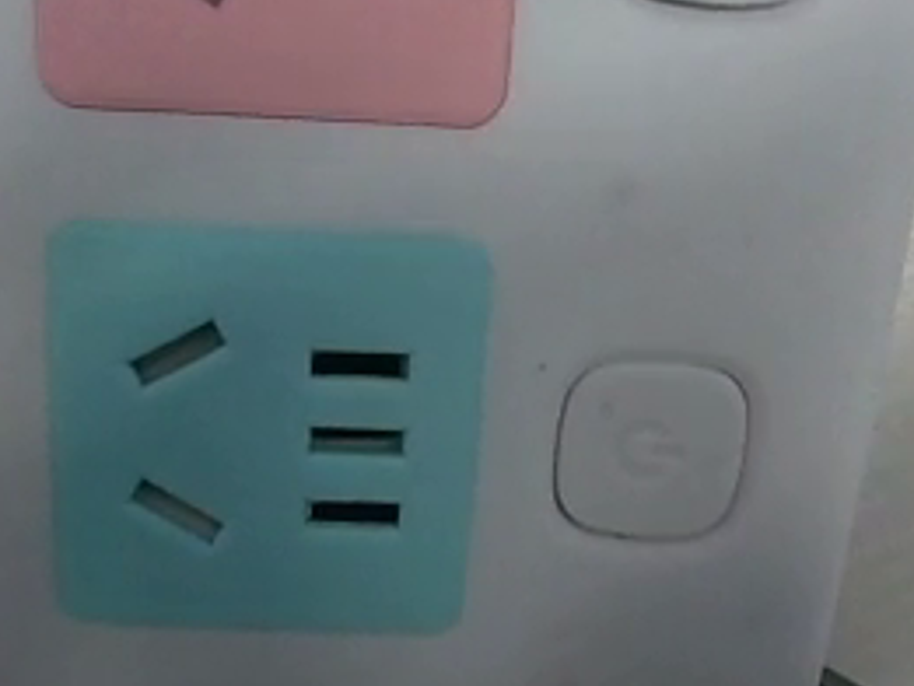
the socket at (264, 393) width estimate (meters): 0.03
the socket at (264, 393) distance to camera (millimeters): 98
